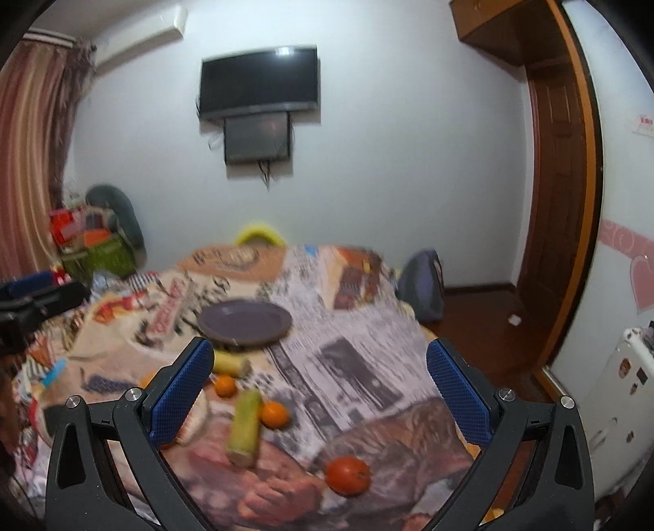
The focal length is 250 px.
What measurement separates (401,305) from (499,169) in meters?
1.607

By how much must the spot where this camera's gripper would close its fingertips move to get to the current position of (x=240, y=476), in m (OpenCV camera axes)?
(-0.088, 0.188, 0.069)

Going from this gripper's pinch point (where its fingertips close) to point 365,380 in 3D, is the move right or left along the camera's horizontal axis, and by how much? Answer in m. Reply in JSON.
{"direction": "right", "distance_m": 0.070}

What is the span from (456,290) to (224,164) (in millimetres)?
1871

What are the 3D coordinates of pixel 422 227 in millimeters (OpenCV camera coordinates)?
(680, -289, 1579)

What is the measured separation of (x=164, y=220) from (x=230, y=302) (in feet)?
4.325

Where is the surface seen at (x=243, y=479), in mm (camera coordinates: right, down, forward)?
(-83, 225, 194)

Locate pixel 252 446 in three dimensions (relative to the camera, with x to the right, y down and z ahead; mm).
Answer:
(-78, 202, 232)

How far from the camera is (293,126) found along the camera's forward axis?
1312 mm

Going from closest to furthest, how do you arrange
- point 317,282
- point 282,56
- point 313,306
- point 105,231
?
point 313,306 < point 317,282 < point 282,56 < point 105,231

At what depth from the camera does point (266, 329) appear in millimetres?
470

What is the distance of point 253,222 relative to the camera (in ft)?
4.991

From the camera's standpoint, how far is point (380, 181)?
1457mm

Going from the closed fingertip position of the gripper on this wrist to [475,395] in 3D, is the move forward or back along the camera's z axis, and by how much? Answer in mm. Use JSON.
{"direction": "back", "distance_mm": 60}

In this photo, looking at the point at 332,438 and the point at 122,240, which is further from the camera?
the point at 122,240

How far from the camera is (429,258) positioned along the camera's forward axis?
146.3 cm

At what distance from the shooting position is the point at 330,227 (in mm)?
1557

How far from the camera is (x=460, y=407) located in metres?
0.076

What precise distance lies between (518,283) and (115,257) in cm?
308.5

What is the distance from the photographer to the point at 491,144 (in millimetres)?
1353

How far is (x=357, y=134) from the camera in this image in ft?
4.408

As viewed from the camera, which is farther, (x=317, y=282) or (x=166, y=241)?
(x=166, y=241)

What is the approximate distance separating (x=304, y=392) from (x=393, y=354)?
0.561 feet

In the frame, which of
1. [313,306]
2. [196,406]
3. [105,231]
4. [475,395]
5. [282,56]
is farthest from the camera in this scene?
[105,231]

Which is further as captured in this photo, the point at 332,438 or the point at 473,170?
the point at 473,170

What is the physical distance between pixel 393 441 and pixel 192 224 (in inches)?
64.18

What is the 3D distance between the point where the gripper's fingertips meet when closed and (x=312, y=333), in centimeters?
34.9
